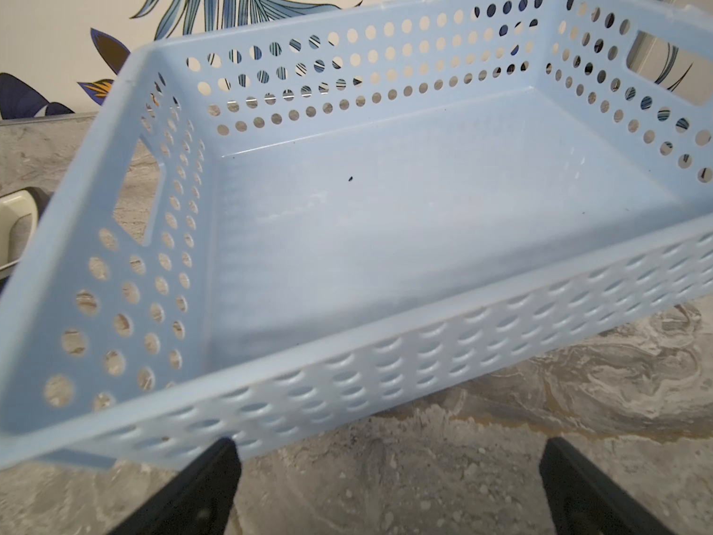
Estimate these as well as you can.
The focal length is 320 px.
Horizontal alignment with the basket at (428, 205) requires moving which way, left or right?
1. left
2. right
2. right
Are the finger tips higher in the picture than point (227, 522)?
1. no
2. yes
2. yes
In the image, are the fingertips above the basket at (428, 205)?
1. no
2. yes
1. no
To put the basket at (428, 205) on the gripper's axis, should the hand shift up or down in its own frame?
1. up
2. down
1. up
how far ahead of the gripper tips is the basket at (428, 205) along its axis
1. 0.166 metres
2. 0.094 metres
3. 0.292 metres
1. 0.166 metres
